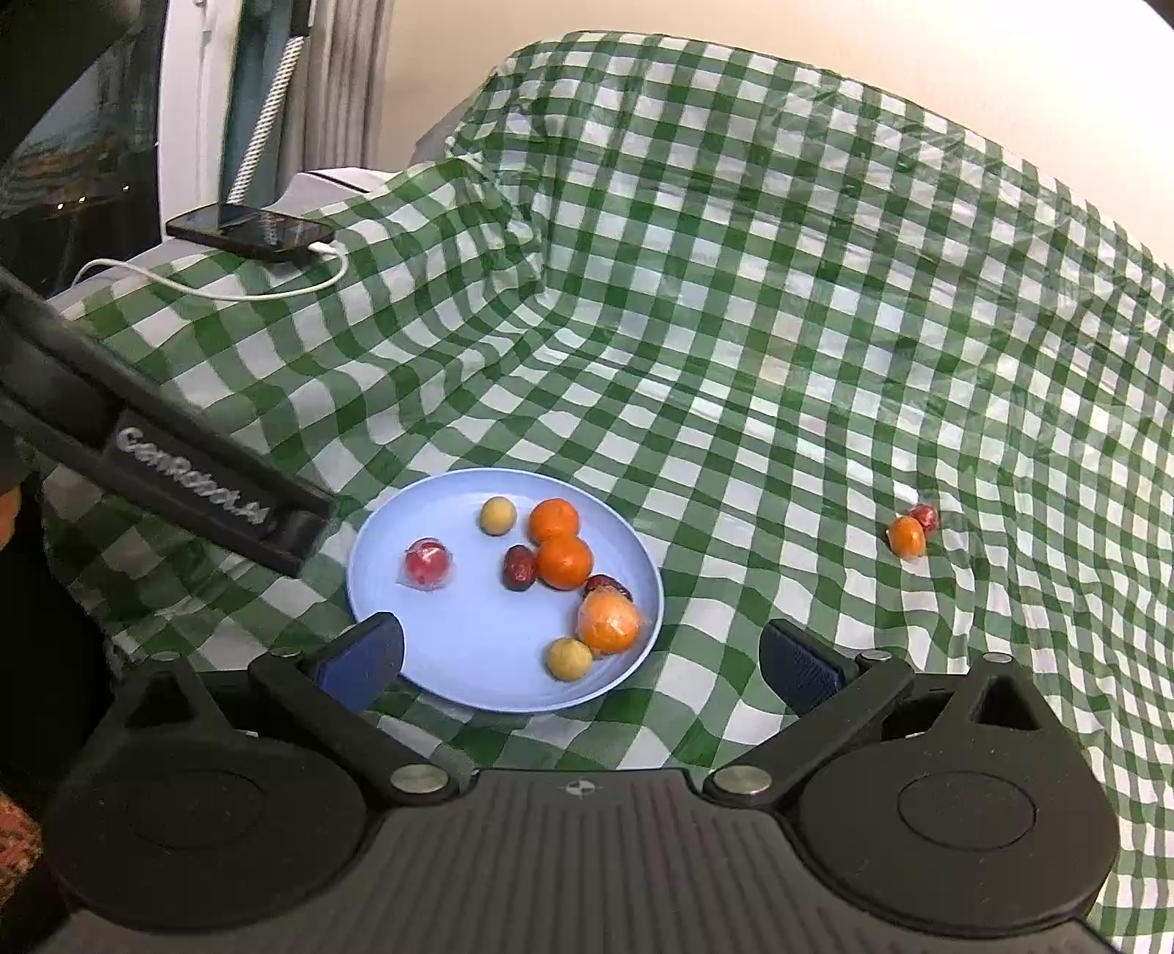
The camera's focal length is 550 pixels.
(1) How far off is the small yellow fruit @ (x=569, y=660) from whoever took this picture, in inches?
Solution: About 11.8 in.
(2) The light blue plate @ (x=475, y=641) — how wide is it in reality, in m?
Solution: About 0.199 m.
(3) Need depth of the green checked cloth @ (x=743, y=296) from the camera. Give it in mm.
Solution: About 629 mm.
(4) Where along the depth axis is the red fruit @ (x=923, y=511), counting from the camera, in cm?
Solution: About 47.9 cm.
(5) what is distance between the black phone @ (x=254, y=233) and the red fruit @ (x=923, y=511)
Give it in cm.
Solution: About 66.3 cm.
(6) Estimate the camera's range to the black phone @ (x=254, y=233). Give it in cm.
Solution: About 34.9 cm.
